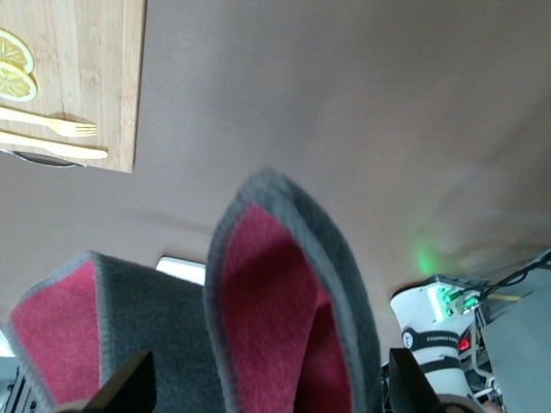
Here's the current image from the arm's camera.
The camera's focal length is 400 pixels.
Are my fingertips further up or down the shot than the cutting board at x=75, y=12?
down
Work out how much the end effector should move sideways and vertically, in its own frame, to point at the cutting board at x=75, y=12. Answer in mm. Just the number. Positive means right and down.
(-217, -233)
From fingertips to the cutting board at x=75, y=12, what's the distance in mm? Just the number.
419
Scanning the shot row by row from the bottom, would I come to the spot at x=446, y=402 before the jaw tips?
yes
